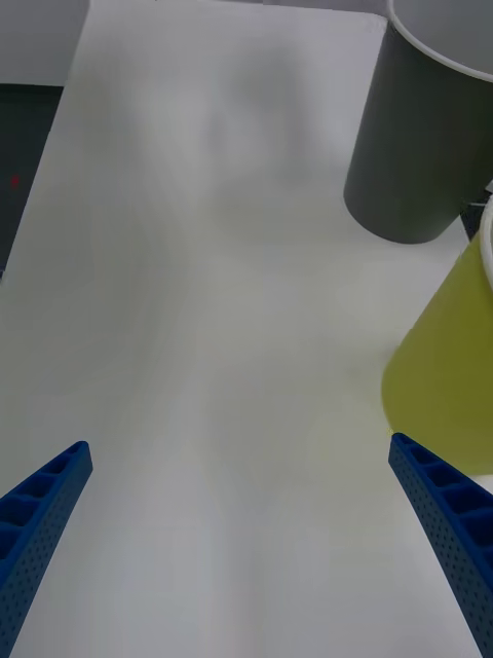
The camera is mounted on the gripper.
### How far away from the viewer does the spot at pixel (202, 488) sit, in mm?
Looks like 389 mm.

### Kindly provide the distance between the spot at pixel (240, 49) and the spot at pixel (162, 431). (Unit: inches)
Somewhere around 29.5 in.

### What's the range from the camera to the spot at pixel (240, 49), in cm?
The spot at pixel (240, 49) sits about 77.5 cm away.

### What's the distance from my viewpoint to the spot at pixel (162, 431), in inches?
Roughly 16.1 in.

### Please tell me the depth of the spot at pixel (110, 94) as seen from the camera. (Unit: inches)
I'd say 26.1 in.

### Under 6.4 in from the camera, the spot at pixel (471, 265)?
no

